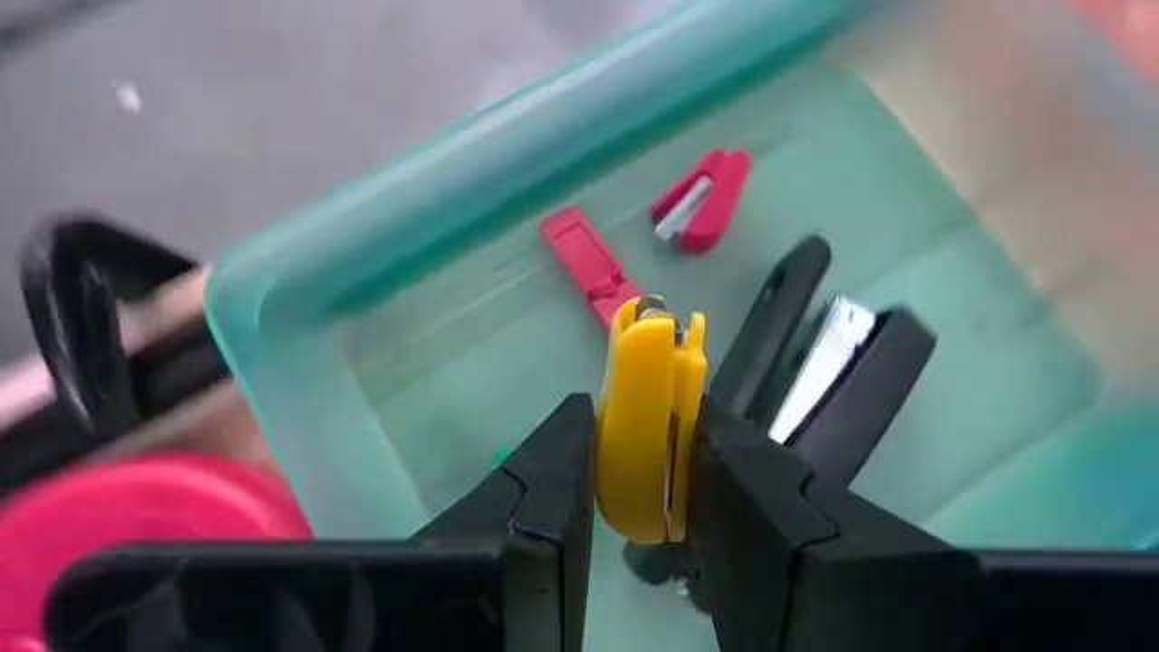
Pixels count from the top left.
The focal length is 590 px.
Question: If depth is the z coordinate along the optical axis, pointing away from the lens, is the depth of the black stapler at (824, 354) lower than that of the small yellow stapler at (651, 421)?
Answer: no

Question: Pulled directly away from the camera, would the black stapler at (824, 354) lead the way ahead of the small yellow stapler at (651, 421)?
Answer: yes

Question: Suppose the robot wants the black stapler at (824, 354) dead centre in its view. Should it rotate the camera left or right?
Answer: right

